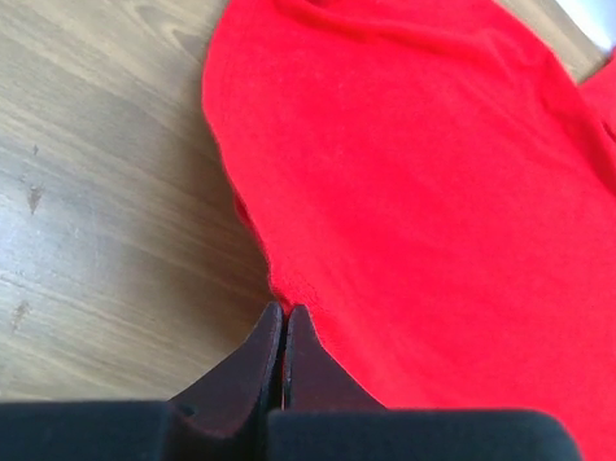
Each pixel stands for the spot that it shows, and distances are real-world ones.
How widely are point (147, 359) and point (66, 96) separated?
0.15 metres

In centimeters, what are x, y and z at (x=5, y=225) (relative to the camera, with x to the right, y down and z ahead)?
(-15.0, -0.2, 25.1)

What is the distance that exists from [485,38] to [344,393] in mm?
448

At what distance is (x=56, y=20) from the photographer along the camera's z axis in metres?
0.28

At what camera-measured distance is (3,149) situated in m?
0.26

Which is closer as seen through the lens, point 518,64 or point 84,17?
point 84,17

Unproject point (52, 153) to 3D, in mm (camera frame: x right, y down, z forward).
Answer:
(-134, -40, 268)

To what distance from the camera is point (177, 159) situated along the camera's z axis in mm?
303

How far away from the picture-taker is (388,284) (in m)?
0.37

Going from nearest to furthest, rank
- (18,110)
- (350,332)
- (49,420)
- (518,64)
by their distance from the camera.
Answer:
(49,420)
(18,110)
(350,332)
(518,64)

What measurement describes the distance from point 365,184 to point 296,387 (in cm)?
29.8

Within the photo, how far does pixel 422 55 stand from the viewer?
42.1 cm

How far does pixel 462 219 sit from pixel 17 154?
32.3 cm

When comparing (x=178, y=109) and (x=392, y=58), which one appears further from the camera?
(x=392, y=58)

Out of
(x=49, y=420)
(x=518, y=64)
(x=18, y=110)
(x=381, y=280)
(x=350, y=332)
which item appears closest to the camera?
(x=49, y=420)

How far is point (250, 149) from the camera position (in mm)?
329

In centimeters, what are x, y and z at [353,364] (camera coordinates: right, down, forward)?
(3.0, 8.8, 32.8)

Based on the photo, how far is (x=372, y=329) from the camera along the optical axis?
35.6cm

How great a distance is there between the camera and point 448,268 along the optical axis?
40.5 cm

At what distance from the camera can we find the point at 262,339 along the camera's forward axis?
11.1 cm

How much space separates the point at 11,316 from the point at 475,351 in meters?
0.33

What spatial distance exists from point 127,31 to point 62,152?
8.4cm
